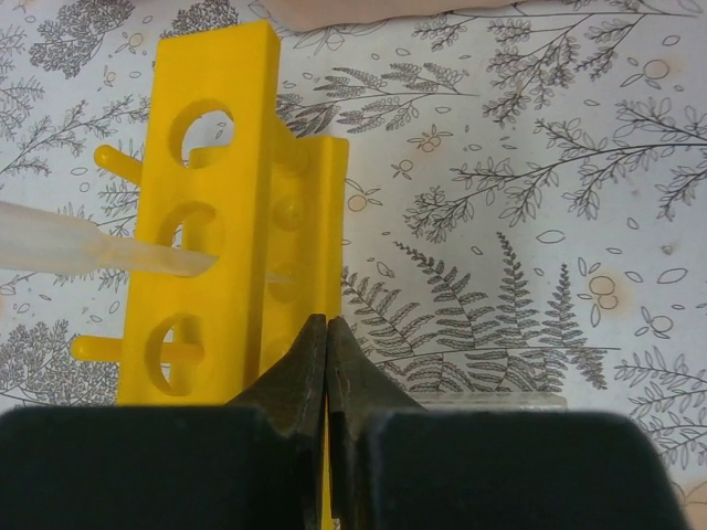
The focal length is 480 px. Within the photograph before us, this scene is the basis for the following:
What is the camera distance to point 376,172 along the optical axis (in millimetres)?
221

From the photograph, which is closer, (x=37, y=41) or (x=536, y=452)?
(x=536, y=452)

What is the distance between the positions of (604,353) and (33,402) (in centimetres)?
27.0

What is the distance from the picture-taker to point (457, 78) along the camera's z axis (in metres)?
0.221

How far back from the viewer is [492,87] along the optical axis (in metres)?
0.216

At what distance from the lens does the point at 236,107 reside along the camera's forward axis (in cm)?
13.3

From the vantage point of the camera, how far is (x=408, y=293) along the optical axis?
0.207m

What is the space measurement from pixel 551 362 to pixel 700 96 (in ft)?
0.401

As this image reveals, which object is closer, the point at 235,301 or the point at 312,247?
the point at 235,301

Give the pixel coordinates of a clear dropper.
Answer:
(1,237)

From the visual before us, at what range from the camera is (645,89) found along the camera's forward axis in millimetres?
202

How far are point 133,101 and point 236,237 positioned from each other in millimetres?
188

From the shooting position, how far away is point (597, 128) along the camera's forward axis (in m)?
0.203

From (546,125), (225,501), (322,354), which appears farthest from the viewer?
(546,125)

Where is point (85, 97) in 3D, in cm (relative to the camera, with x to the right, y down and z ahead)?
(-15.6, -9.8, 27.0)

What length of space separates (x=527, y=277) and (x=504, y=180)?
4.3 centimetres

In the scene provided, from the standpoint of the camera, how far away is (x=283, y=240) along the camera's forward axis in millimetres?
180

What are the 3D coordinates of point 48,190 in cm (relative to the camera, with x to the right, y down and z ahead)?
(-17.5, -4.3, 26.3)
